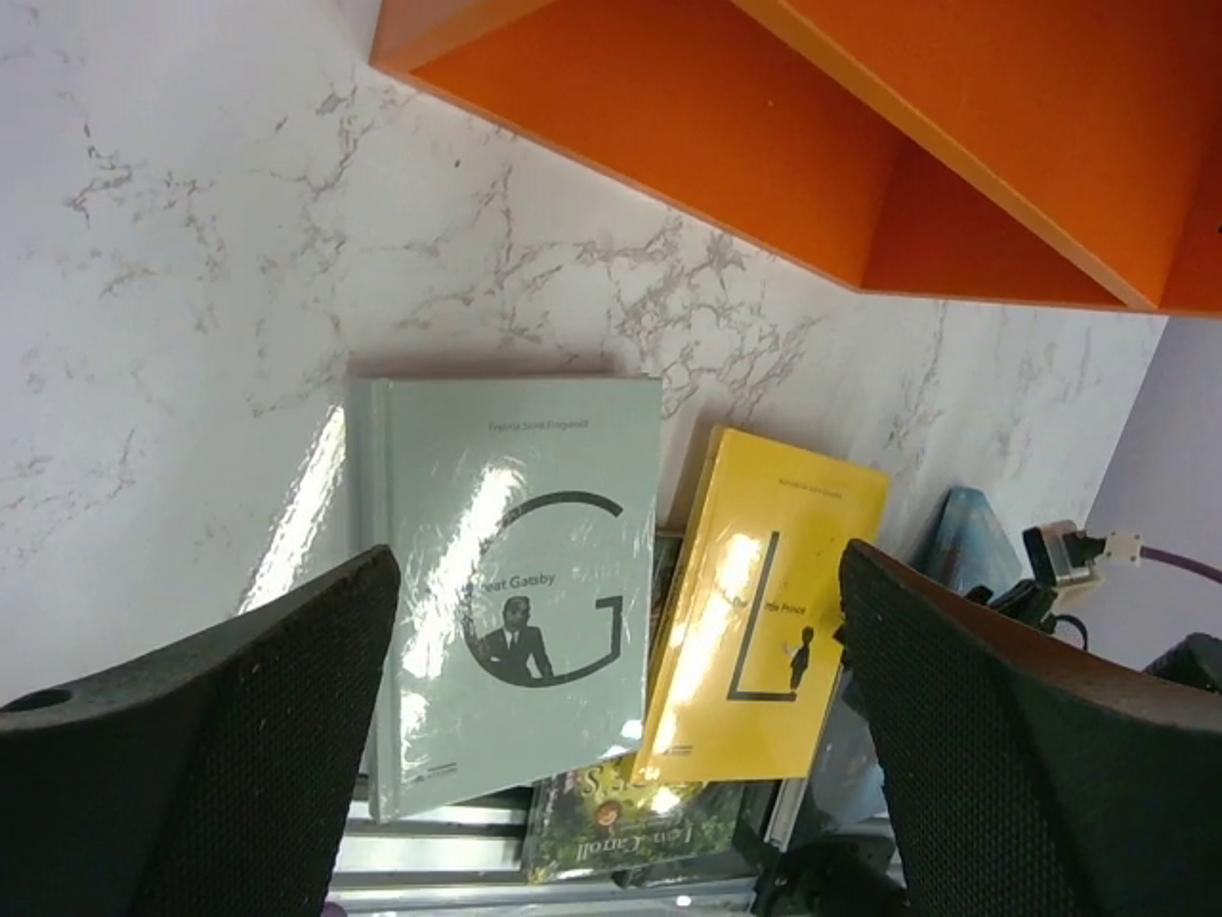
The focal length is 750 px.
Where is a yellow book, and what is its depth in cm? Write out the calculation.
Pixel: (749, 660)
Edges: (711, 781), (804, 451)
Size in pixels = sqrt((804 - 711)^2 + (781 - 451)^2) = 343 px
Actual size ≈ 21.4 cm
Distance from the camera = focal length * actual size / size in pixels = 750 * 21.4 / 343 = 46.8 cm
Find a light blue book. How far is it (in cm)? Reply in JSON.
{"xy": [506, 488], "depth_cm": 35.9}
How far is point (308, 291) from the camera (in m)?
0.31
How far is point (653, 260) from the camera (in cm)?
41.3
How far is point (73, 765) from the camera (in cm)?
6.1
